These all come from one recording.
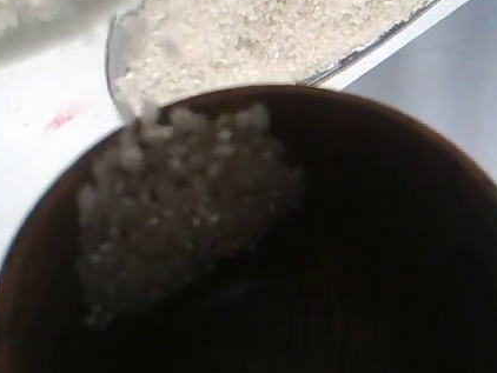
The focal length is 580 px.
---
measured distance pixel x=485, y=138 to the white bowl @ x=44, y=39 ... 67 centimetres
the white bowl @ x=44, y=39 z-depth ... 12 centimetres
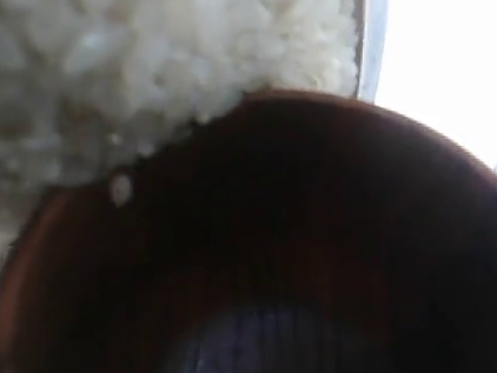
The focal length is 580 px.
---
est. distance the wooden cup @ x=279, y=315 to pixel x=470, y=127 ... 19 centimetres
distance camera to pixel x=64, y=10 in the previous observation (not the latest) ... 12 centimetres
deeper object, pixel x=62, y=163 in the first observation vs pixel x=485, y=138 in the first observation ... pixel x=485, y=138 in the first observation
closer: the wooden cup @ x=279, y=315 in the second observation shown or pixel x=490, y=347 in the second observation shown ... pixel x=490, y=347 in the second observation shown
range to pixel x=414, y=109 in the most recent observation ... 21 centimetres
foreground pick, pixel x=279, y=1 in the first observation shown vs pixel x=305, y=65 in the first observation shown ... pixel x=279, y=1 in the first observation shown
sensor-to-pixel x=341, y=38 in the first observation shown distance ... 30 centimetres
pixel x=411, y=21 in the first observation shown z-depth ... 33 centimetres
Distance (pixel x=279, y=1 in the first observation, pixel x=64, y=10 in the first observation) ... 13 centimetres
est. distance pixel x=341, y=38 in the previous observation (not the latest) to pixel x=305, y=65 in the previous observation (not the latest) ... 2 centimetres
